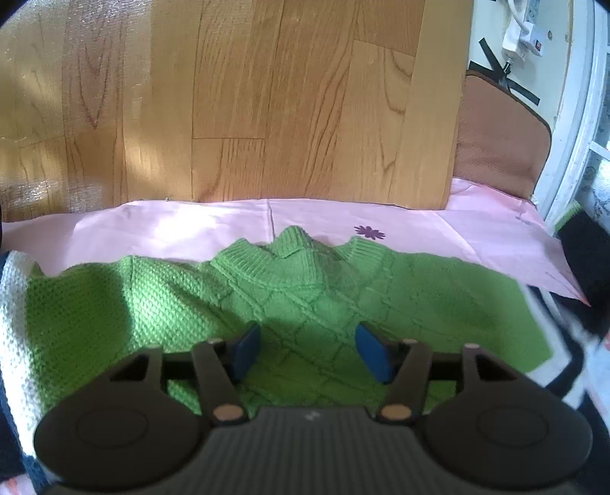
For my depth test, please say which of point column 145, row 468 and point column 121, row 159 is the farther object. Point column 121, row 159, by depth.
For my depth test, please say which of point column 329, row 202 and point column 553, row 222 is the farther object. Point column 553, row 222, by depth.
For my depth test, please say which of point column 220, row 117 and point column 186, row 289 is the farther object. Point column 220, row 117, by depth.
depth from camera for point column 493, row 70 Maybe 30.2 cm.
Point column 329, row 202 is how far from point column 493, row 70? It's about 35.6 cm.
